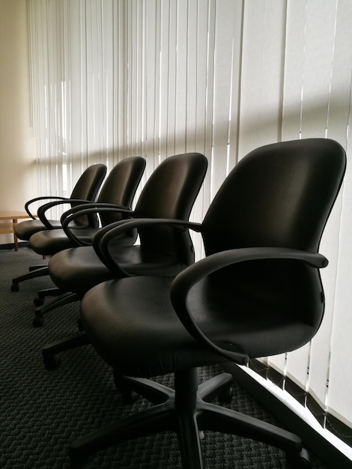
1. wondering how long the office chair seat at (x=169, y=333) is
~0.57 meters
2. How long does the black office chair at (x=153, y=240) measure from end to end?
~0.91 meters
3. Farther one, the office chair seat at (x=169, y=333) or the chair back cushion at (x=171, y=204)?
the chair back cushion
